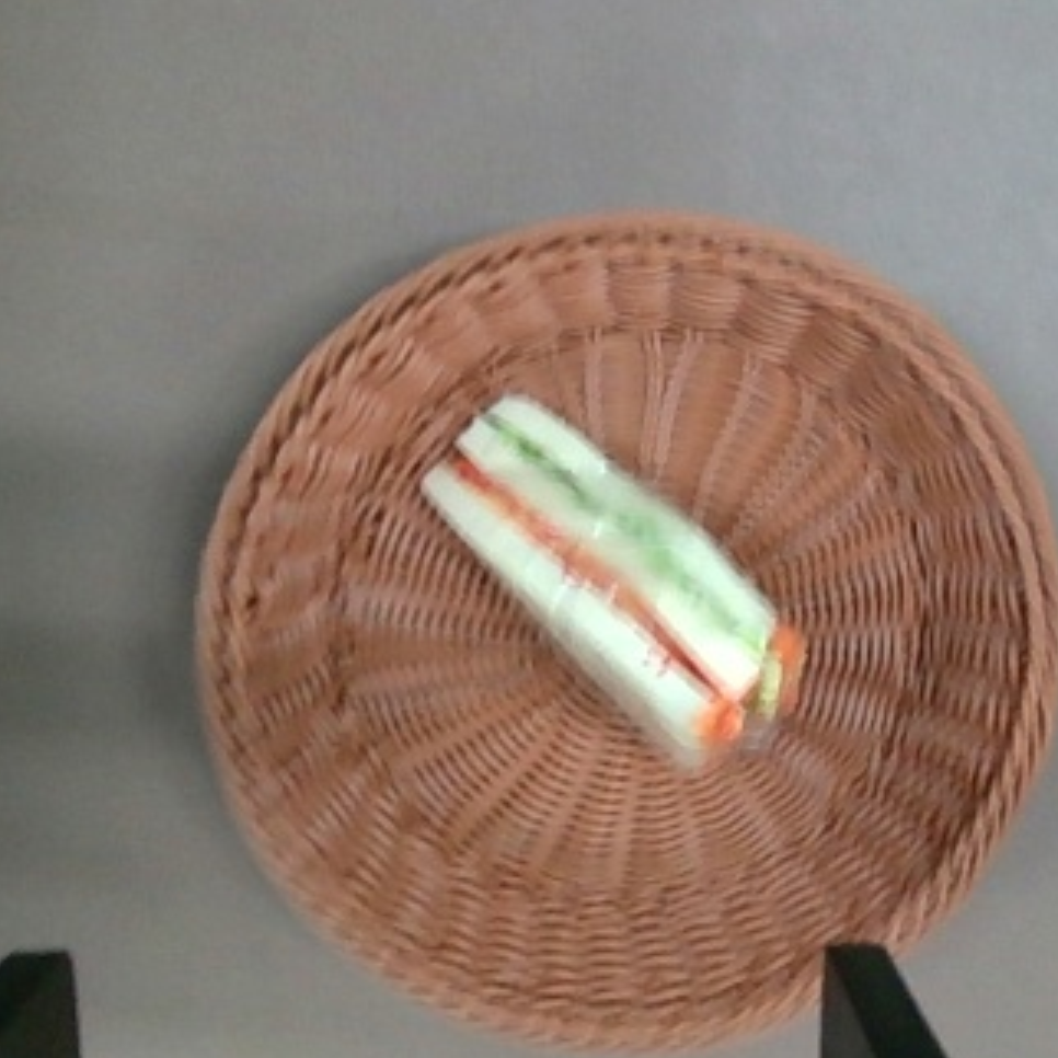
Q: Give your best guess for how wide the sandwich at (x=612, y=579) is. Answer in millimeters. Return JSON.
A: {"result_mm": 57}
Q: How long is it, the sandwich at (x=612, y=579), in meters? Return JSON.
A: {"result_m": 0.145}
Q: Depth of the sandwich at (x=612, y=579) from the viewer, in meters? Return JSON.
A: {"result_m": 0.401}
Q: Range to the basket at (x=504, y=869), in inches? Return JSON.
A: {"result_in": 19.2}
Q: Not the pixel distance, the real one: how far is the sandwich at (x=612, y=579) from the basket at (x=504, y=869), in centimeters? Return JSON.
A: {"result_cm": 14.9}
